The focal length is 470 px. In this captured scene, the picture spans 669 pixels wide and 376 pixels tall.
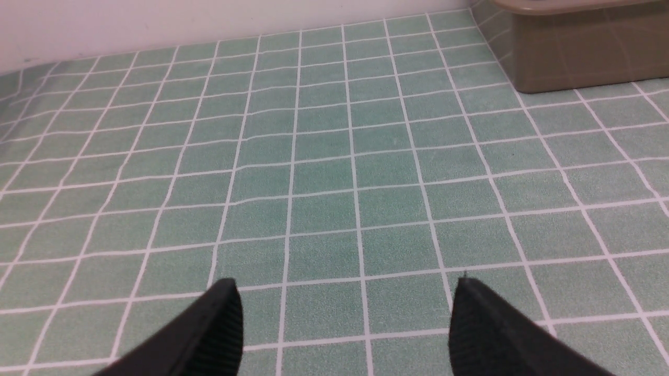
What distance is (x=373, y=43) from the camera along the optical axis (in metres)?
0.501

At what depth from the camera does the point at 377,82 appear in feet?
1.456

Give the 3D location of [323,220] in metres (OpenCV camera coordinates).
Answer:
(-0.009, 0.018, 0.320)

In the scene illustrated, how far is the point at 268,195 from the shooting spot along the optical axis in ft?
1.129

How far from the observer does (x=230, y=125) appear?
0.417 m

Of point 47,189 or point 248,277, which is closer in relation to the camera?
point 248,277

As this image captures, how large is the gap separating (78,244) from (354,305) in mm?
199

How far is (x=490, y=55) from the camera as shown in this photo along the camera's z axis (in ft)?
1.497

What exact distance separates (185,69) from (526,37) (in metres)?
0.339

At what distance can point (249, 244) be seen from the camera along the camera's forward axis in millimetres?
310

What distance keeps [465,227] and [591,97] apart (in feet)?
0.598

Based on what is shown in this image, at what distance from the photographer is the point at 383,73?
0.454 m

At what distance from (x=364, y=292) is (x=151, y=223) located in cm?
16.3

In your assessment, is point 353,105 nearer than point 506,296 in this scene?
No

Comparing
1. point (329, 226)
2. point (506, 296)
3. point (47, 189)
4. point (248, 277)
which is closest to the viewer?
point (506, 296)

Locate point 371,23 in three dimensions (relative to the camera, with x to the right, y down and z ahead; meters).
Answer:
(0.039, -0.194, 0.538)

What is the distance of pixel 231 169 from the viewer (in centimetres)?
37.1

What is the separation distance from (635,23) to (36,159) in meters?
0.487

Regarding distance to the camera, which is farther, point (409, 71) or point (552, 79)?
point (409, 71)

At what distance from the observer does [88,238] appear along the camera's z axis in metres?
0.329

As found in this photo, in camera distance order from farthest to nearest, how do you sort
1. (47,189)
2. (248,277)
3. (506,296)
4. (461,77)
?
(461,77) → (47,189) → (248,277) → (506,296)

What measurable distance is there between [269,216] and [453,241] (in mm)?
125

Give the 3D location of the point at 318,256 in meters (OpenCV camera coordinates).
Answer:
(-0.012, 0.039, 0.297)
